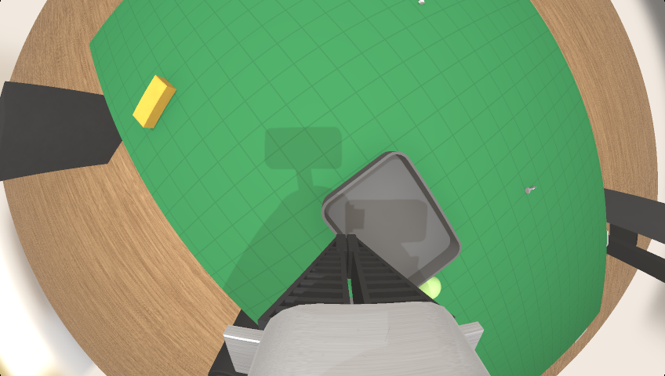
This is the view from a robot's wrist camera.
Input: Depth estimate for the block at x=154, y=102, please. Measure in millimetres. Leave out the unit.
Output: 233
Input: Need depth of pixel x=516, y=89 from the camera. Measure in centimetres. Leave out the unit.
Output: 25.9
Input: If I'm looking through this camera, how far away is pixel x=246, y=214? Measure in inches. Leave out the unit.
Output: 11.2
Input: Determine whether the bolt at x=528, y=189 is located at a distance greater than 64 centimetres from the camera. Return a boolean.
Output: False
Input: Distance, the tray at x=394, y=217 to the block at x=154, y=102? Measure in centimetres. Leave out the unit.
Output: 34.6
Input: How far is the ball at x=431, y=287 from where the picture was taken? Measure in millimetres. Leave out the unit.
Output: 269
